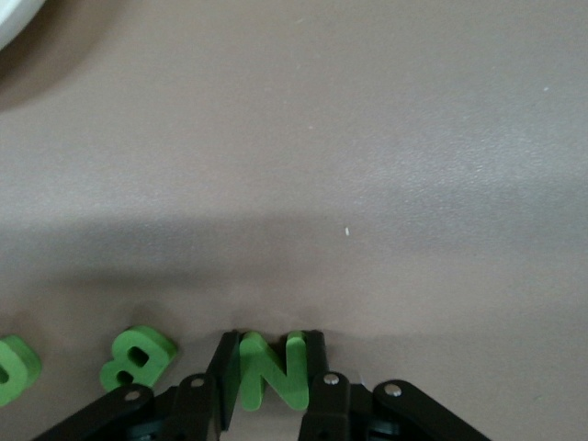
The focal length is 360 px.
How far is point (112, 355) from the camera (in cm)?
16.2
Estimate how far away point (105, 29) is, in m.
0.159
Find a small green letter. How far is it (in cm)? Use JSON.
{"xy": [143, 353], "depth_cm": 16.0}
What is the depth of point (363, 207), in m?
0.155
